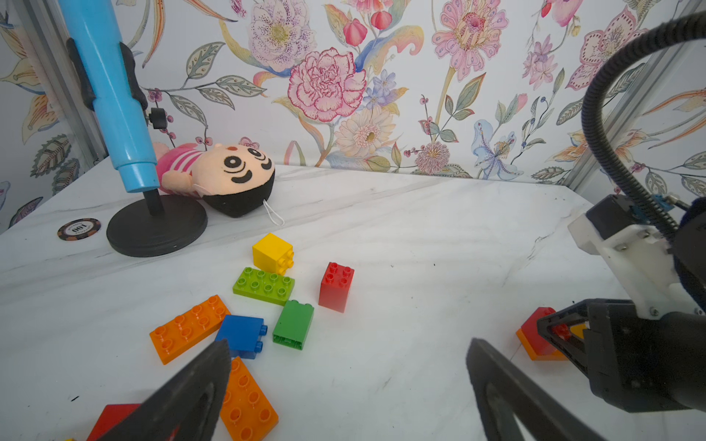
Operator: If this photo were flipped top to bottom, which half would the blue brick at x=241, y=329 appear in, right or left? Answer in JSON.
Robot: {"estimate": "left"}
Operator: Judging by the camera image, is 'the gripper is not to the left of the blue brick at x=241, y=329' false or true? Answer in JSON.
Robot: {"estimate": "true"}
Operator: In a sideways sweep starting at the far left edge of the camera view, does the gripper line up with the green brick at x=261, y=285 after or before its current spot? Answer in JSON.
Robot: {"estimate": "before"}
